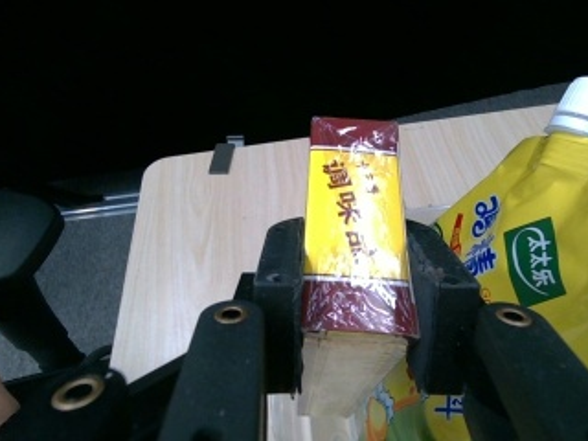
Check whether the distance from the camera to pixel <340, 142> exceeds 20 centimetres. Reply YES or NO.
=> NO.
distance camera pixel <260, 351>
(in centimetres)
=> 6.0 centimetres.
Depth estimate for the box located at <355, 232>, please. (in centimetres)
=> 9.0 centimetres.
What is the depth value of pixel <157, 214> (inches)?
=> 15.9 inches.
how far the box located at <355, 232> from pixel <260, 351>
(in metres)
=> 0.039 metres.
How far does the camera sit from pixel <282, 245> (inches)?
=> 3.5 inches.
